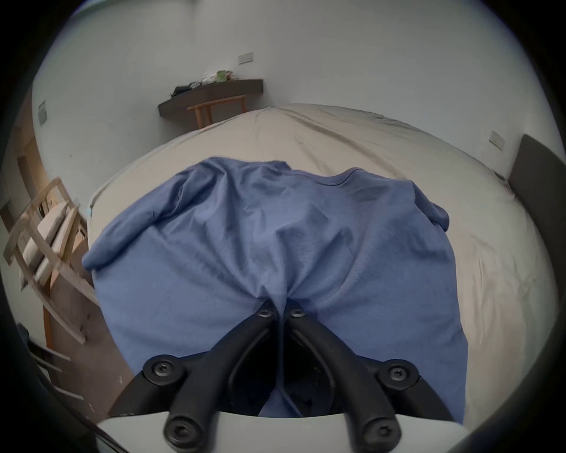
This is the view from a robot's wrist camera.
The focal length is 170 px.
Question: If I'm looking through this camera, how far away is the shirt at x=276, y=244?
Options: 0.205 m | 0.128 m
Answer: 0.128 m

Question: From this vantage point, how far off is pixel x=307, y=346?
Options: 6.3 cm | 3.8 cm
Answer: 6.3 cm

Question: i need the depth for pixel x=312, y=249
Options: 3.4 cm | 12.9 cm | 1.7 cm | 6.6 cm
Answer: 12.9 cm

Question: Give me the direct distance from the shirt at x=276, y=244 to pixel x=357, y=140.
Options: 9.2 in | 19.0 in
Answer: 19.0 in

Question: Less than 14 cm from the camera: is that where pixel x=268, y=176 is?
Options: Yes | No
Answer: No

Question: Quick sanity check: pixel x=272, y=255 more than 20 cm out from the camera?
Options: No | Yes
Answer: No

